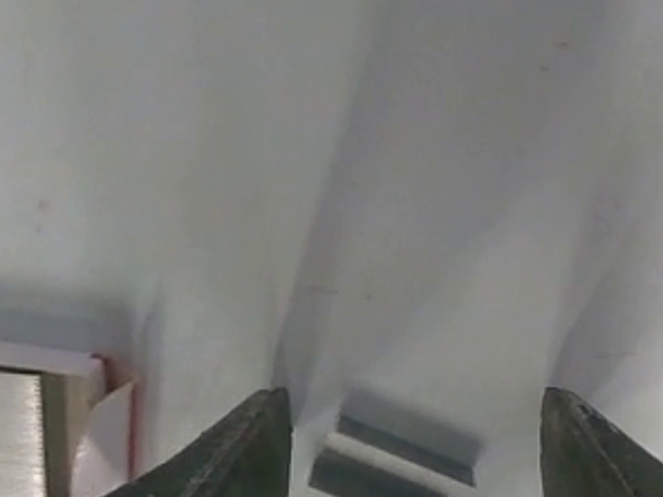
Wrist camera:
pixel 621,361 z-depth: 144 mm.
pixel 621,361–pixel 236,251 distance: 67 mm.
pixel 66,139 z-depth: 141 mm.
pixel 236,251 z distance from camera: 145 mm.
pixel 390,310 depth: 145 mm.
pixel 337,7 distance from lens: 129 mm.
